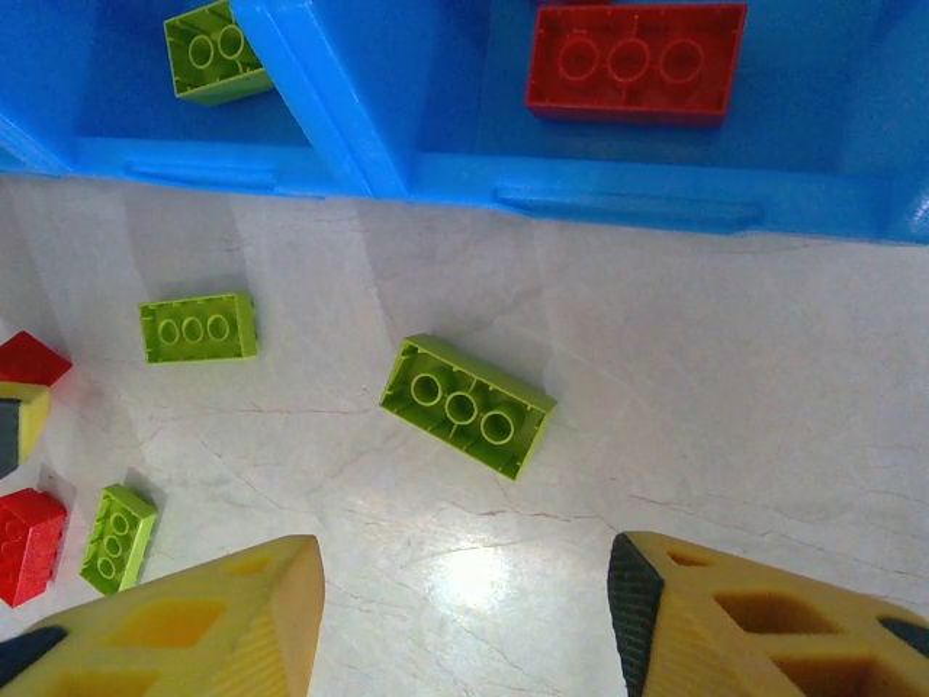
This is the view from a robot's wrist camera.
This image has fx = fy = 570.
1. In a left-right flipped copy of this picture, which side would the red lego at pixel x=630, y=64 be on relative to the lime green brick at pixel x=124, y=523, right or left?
Left.
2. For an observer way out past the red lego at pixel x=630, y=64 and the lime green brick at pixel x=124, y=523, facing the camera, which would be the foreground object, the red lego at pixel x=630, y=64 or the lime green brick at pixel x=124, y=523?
The lime green brick.
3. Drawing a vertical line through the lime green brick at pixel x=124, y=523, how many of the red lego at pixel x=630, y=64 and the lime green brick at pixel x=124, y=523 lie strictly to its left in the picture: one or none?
None.
